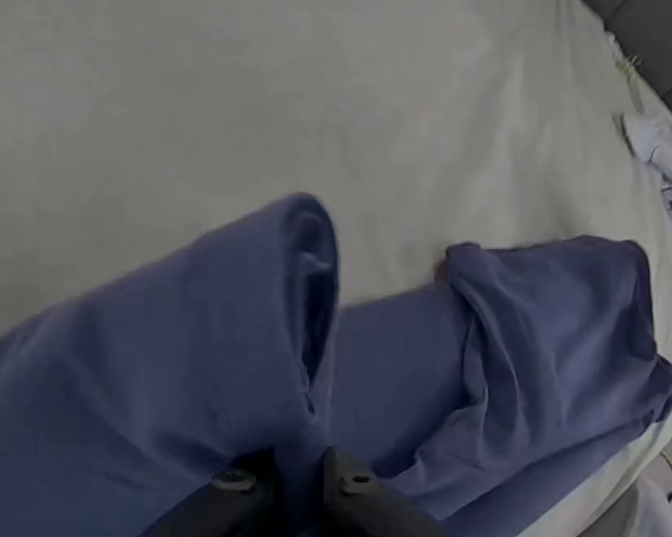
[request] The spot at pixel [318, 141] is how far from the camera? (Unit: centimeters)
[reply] 29.8 centimeters
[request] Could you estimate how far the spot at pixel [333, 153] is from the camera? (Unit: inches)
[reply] 11.8 inches
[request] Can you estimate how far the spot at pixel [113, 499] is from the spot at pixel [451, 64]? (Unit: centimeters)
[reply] 42.2 centimeters
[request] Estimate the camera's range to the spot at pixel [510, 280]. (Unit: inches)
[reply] 10.7 inches
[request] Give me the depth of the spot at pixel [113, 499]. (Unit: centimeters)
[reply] 15.3 centimeters
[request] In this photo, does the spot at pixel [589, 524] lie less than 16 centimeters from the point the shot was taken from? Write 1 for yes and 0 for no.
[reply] 0
